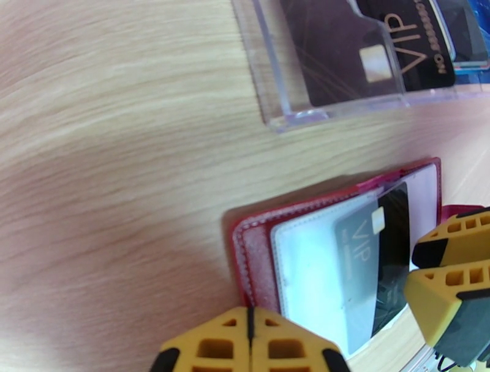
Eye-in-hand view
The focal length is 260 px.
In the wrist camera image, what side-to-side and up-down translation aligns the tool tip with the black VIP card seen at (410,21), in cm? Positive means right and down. (4.5, -10.6)
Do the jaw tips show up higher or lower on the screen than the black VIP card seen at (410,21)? lower
